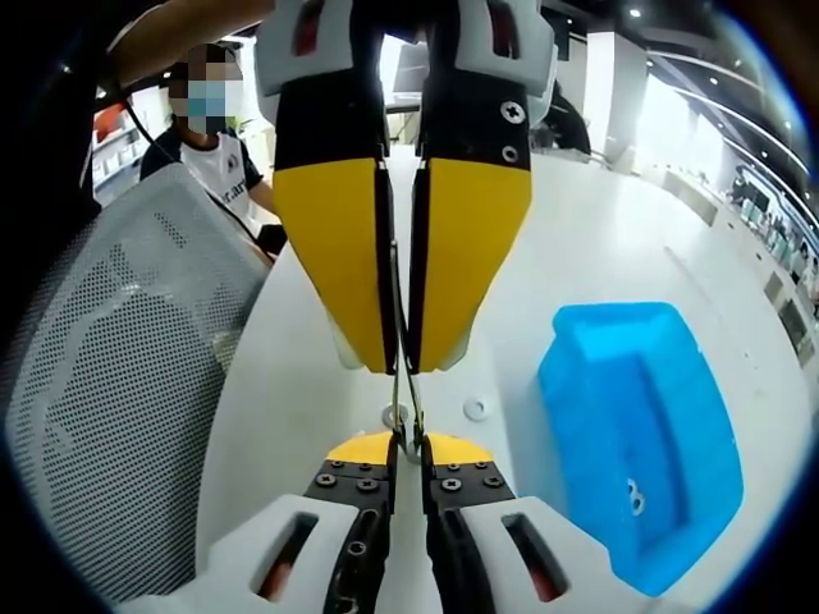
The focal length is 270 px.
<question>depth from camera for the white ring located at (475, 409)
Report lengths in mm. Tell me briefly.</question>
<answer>Measured from the camera, the white ring located at (475, 409) is 149 millimetres away.</answer>
